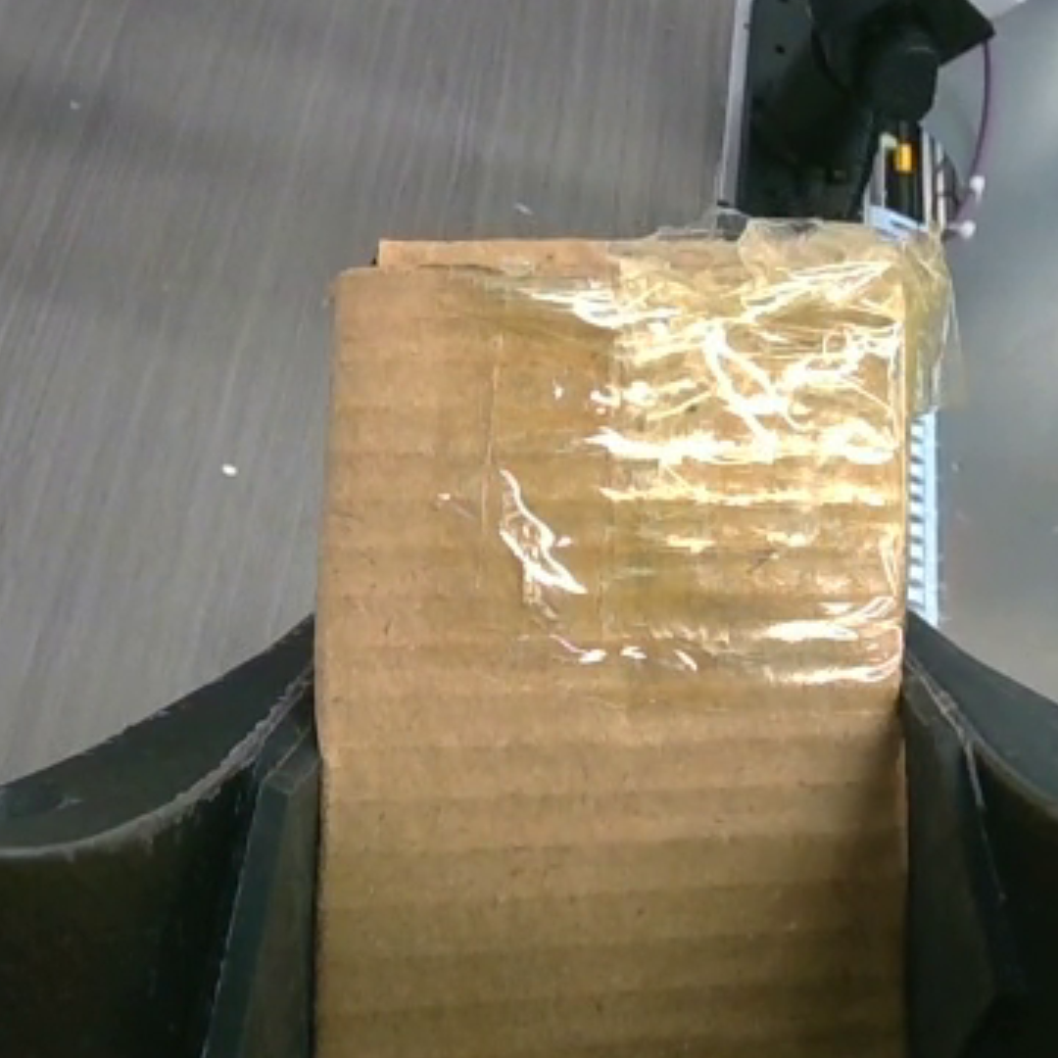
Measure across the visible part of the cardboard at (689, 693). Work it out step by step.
Physical size ~ 4.8 cm
Endpoints: (318, 693), (894, 693)
Size in the image = 894 - 318 = 576 px
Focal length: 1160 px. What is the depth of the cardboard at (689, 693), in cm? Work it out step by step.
Distance from the camera = focal length * physical size / size in the image = 1160 * 4.8 / 576 = 9.7 cm
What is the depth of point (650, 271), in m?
0.10
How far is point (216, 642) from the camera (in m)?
0.42
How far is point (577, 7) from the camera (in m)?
0.60
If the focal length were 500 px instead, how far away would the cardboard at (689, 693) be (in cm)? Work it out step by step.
Distance from the camera = focal length * physical size / size in the image = 500 * 4.8 / 576 = 4.2 cm
